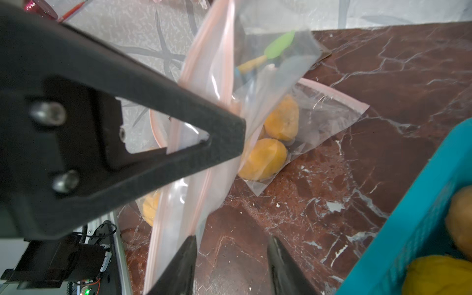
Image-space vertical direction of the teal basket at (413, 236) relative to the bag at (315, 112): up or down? down
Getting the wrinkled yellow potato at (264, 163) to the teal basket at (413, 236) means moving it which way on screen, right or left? right
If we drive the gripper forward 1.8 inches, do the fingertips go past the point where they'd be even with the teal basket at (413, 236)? Yes.
